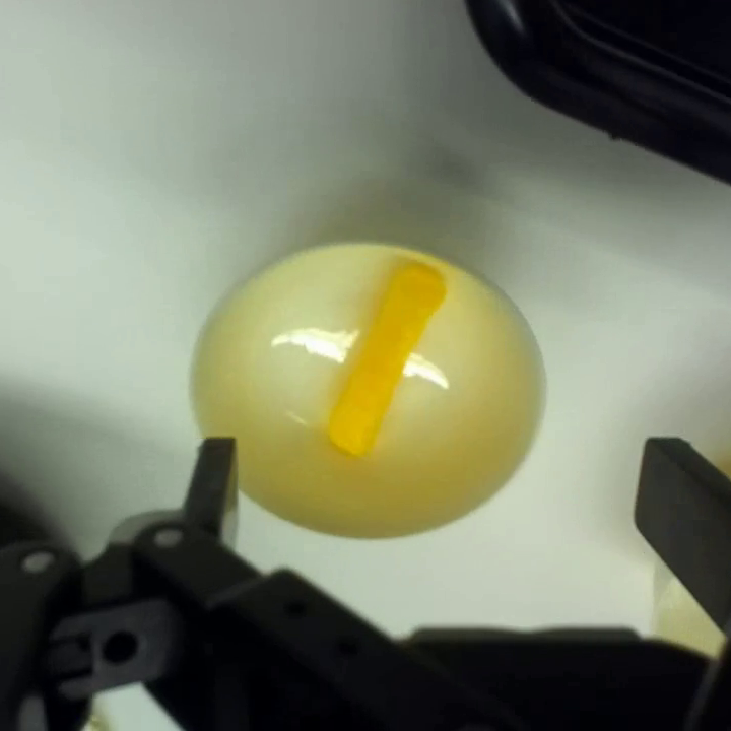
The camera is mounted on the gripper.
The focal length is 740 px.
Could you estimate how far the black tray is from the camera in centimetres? 14.1
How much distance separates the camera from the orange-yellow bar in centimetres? 19.1
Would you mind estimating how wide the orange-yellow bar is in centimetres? 1.4
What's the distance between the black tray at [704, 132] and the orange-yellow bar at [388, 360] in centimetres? 8.5
